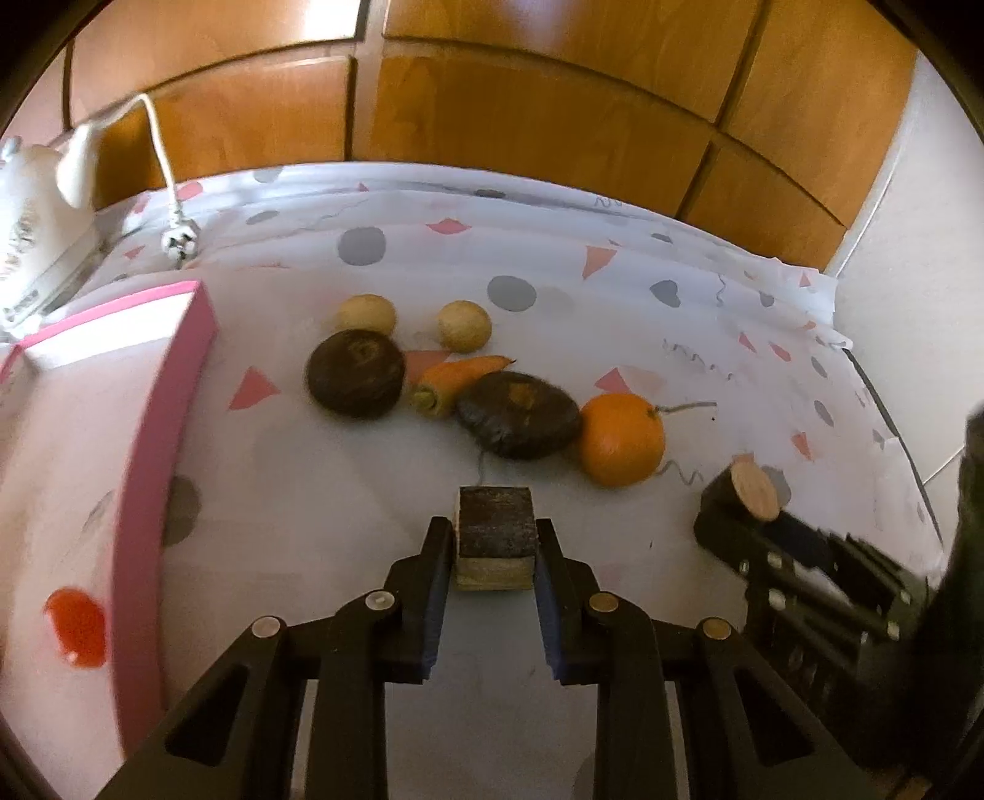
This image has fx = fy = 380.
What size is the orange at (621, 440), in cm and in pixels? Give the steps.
Real span ≈ 3.9 cm
Edge pixels: (617, 392), (625, 487)
Apparent span = √((625 - 617)² + (487 - 392)²) = 95 px
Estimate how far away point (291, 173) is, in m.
0.251
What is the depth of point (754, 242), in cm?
40.2
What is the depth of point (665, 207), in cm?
36.7
